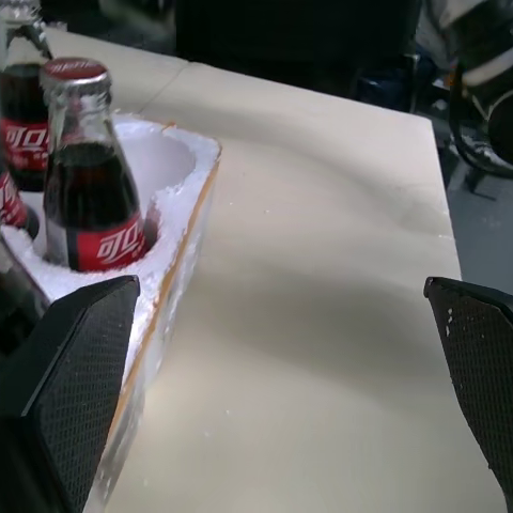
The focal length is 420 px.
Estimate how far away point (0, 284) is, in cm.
13.2
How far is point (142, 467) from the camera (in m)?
0.235
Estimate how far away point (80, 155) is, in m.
0.190
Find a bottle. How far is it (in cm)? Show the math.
Location: (93, 218)
Edge pixels: (83, 58), (98, 269)
Size in the image = sqrt((98 - 83)^2 + (269 - 58)^2) = 212 px
Physical size: about 9.9 cm
Distance = focal length * physical size / size in the image = 420 * 9.9 / 212 = 19.6 cm
